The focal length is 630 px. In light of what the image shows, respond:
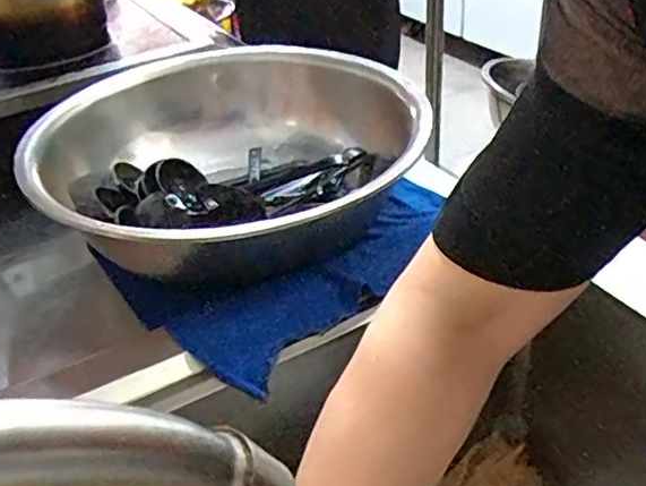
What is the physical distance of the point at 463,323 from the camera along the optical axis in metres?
0.311

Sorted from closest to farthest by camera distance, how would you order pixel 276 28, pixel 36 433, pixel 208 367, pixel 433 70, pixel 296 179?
pixel 36 433 < pixel 208 367 < pixel 296 179 < pixel 276 28 < pixel 433 70

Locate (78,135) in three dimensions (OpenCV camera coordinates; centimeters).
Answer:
(-24.2, -10.6, 62.2)

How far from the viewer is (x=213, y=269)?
1.665ft

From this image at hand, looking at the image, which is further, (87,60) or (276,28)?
(276,28)

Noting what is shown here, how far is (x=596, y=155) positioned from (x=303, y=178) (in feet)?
1.159

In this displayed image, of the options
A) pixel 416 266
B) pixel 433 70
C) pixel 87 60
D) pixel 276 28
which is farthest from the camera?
pixel 433 70

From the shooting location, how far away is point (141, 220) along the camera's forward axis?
53.6cm

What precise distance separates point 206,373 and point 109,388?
66mm

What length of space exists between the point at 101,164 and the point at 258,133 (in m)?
0.166

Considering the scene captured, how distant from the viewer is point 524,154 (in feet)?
1.008

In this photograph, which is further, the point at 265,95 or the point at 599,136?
the point at 265,95

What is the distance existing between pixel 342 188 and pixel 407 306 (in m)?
0.330

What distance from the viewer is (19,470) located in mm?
92

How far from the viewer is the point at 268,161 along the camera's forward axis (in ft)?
2.300

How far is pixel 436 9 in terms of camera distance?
1.653 m

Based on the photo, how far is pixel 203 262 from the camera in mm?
499

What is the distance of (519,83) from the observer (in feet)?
5.747

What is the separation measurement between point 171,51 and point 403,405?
22.29 inches

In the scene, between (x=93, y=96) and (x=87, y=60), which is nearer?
(x=93, y=96)

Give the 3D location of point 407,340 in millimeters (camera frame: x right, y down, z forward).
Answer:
(41, 47, 308)

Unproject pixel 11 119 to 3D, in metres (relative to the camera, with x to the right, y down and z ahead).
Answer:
(-0.336, -0.133, 0.678)
